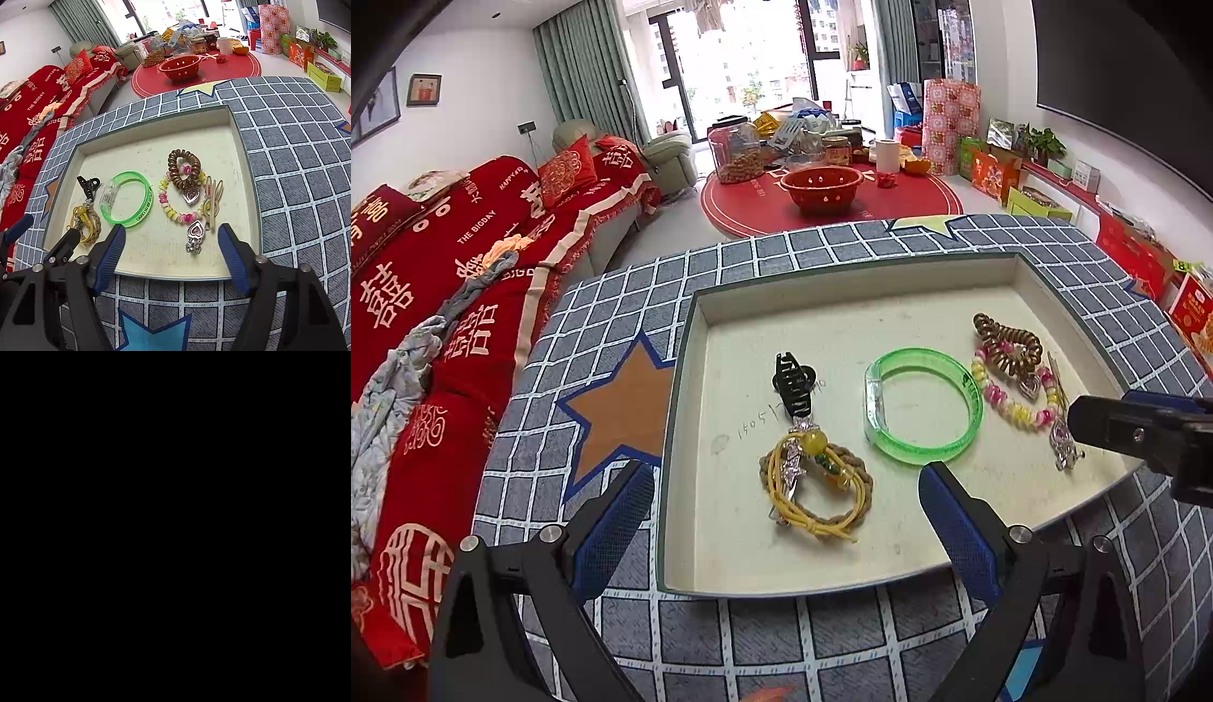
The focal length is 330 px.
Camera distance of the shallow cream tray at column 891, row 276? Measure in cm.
Close to 24.9 cm.
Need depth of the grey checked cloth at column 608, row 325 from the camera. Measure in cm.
The depth is 30.3 cm.
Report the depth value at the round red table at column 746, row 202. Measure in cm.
Estimated at 77.9 cm.
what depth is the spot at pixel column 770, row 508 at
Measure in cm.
It's about 16.5 cm away.
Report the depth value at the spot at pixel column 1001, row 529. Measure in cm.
About 6.5 cm from the camera.
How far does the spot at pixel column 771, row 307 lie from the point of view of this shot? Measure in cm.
26.1 cm or so.
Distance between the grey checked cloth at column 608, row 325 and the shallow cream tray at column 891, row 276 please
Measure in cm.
Estimated: 27.1 cm.
